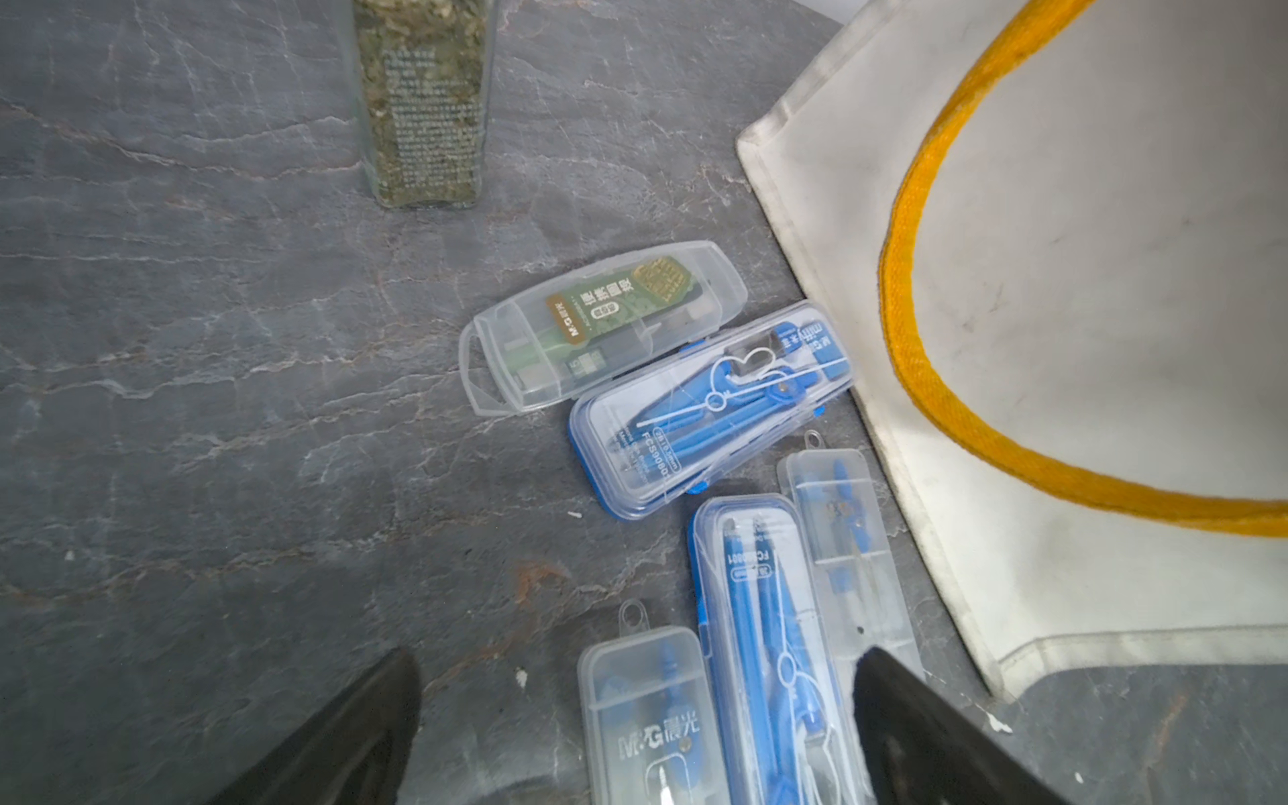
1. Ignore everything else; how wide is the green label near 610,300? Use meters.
0.022 meters
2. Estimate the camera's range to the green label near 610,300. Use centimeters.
19.0 centimeters
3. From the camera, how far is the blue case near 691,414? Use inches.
7.5 inches
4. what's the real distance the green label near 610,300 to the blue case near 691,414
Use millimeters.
57 millimeters
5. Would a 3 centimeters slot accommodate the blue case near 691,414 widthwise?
no
